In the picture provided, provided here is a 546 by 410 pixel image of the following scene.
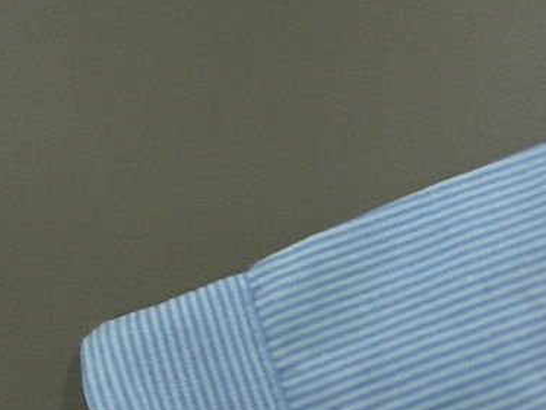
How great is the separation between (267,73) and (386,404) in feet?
0.311

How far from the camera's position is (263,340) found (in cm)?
16.2

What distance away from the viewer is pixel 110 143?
0.186m

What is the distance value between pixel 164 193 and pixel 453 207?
7.6 cm

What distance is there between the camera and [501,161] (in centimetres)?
18.6

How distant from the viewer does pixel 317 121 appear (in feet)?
0.626

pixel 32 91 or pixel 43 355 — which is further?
pixel 32 91

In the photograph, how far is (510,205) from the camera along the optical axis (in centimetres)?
18.1

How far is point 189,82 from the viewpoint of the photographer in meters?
0.193

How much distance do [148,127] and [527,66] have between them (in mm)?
109

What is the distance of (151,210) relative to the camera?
18.0 centimetres

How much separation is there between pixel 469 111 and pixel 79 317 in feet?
0.392

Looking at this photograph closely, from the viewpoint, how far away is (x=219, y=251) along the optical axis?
0.177 m

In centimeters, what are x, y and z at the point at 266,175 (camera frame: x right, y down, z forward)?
(-0.2, -0.8, 18.5)

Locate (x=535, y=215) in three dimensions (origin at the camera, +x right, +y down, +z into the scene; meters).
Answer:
(0.066, 0.002, 0.180)

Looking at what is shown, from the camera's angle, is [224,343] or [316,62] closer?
[224,343]

